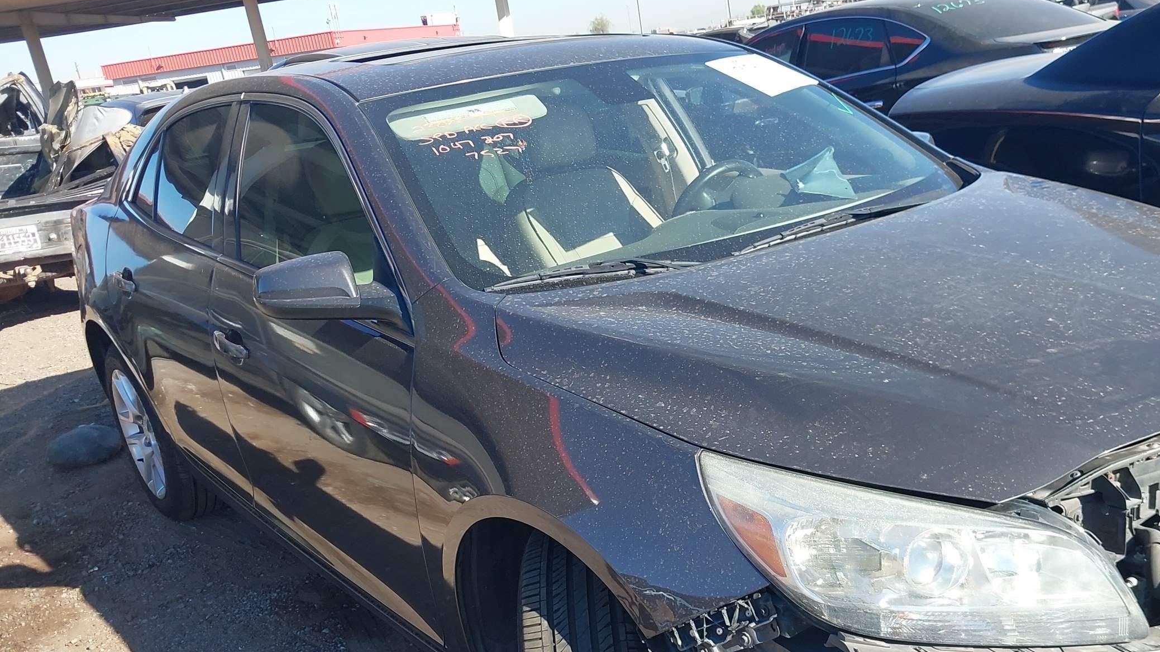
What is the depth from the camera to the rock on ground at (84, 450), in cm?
555.9
